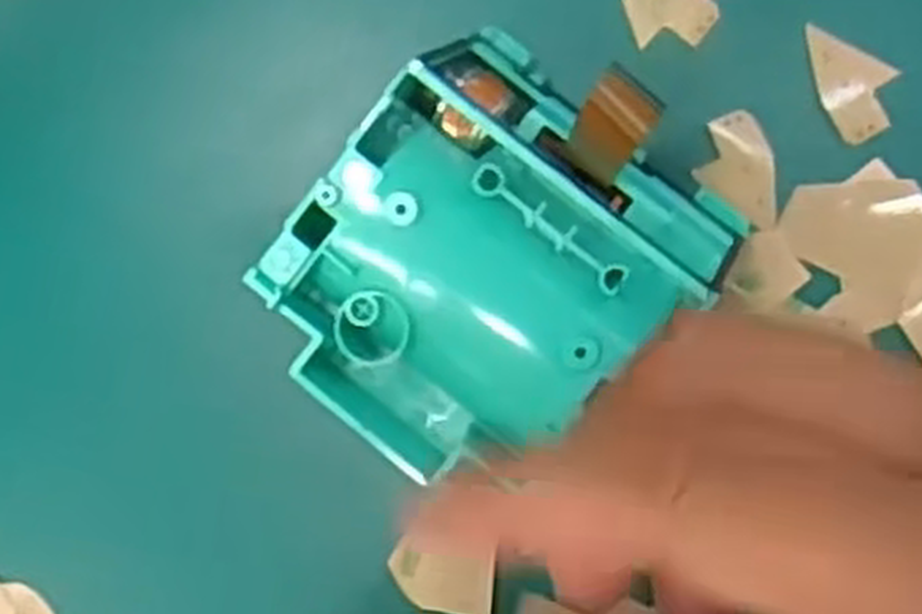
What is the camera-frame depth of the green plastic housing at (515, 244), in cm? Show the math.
Opposite edges: (304, 388), (650, 94)
Real size across the view: about 9.3 cm
Apparent size = sqrt((650 - 304)^2 + (388 - 94)^2) = 454 px
Focal length: about 1260 px
Depth = focal length * real size / apparent size = 1260 * 9.3 / 454 = 25.8 cm
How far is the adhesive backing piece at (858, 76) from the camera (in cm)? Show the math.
Opposite edges: (806, 23), (885, 130)
Real size across the view: about 2.8 cm
Apparent size = sqrt((885 - 806)^2 + (130 - 23)^2) = 133 px
Depth = focal length * real size / apparent size = 1260 * 2.8 / 133 = 26.5 cm
